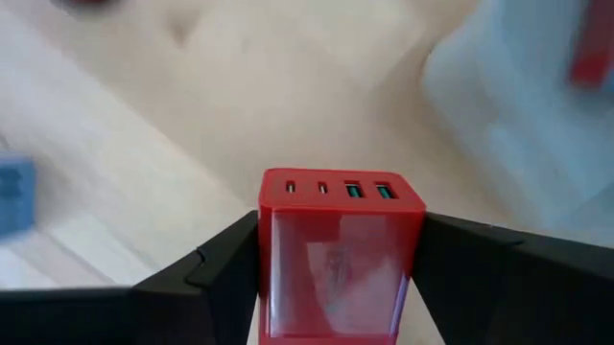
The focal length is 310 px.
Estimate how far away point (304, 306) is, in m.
0.090
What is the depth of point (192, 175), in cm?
18.4
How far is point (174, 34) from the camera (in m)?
0.173
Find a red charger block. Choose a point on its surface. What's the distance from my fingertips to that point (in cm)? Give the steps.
Where the fingertips would meet: pixel (335, 223), depth ≈ 10.9 cm
Red charger block: pixel (340, 224), depth ≈ 8.2 cm
Forward = object depth − fingertip depth = 8.2 − 10.9 = -2.7 cm
Right of the fingertips ≈ -0.1 cm
Down from the fingertips ≈ -0.4 cm
Distance = √(forward² + right² + down²) = √((-2.7)² + (-0.1)² + (-0.4)²) = 2.7 cm
